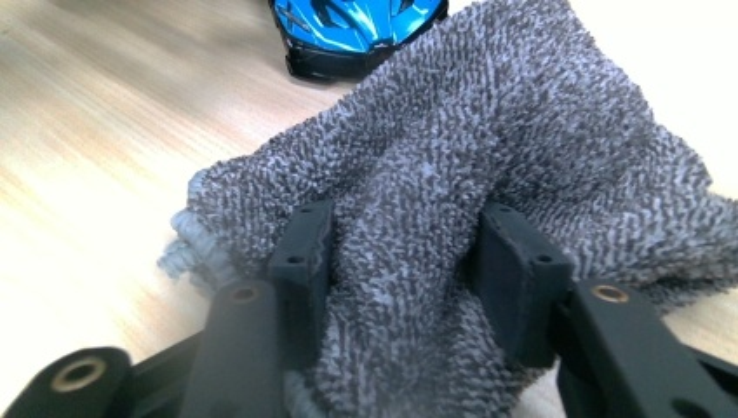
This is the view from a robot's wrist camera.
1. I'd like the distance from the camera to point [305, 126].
4.0 inches
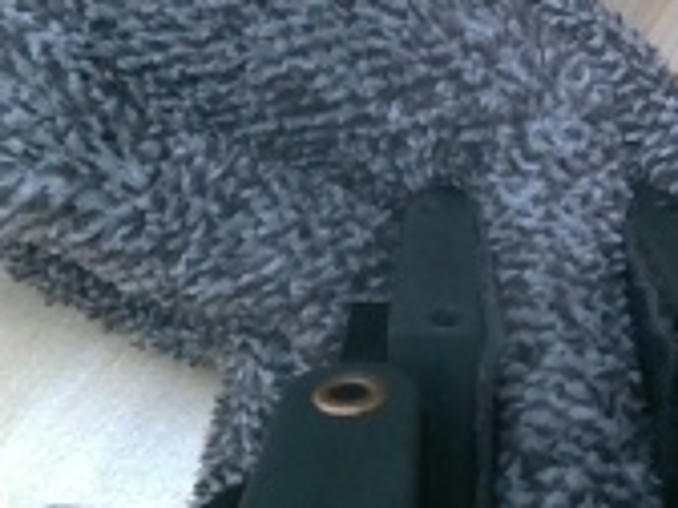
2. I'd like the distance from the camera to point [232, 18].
3.4 inches
